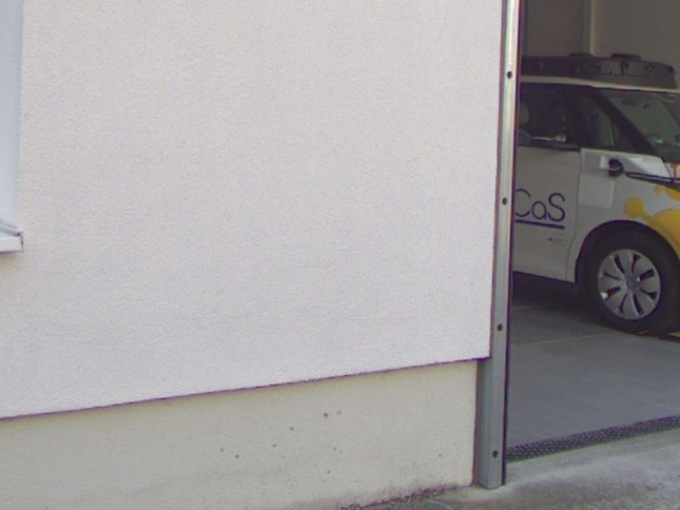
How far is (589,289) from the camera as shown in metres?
8.55

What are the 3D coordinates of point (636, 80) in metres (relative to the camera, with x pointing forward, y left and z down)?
(8.99, -2.32, -1.39)

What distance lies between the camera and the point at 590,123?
34.1ft

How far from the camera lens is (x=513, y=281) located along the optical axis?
947 cm

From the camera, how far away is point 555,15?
11.6 m

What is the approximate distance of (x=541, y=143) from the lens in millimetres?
8783

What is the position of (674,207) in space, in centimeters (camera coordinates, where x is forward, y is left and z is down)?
(802, -228, -37)

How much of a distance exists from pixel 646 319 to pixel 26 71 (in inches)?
241

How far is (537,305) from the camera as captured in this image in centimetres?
859

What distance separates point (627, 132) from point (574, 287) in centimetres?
147

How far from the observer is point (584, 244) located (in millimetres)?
8497

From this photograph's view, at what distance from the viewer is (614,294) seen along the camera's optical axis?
8362mm

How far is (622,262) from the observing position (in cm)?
831

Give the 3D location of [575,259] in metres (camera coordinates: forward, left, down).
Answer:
(8.65, -1.74, 0.00)
